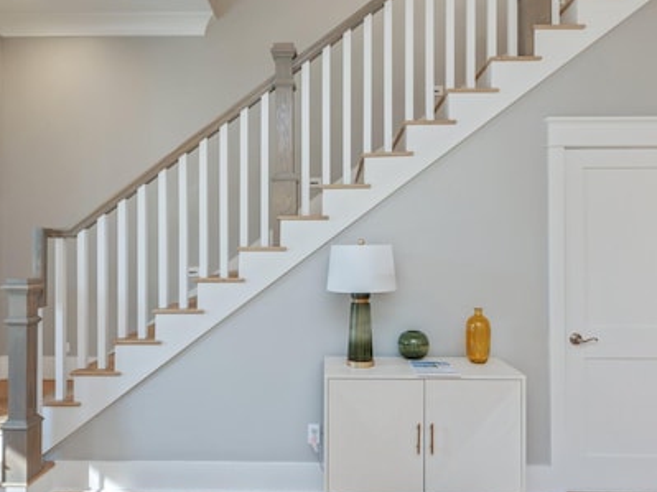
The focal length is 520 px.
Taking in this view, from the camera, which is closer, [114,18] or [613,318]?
[613,318]

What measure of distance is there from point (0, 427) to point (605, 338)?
140 inches

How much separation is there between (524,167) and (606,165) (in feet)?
1.53

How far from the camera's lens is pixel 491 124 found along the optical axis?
3056 mm

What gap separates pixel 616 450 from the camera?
3.04m

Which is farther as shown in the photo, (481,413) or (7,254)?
(7,254)

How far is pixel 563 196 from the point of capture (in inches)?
120

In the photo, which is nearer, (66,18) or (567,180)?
(567,180)

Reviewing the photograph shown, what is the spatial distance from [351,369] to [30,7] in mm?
3618

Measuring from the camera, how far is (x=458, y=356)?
3059 millimetres

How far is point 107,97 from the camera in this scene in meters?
4.20

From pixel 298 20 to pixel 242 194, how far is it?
194 cm

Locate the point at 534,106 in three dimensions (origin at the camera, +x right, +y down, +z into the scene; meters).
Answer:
(1.20, -0.81, 3.06)

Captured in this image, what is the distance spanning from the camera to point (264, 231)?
316 cm

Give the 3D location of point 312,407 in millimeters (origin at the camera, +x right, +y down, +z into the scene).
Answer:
(-97, 945, 3051)

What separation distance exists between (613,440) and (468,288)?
1195 mm

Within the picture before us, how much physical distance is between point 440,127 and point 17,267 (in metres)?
3.52

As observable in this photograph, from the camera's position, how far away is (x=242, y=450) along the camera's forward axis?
3.04 m

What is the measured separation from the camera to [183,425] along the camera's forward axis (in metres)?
3.04

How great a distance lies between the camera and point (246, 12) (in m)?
4.21

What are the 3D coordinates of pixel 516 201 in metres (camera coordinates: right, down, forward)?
(1.09, -0.26, 3.07)
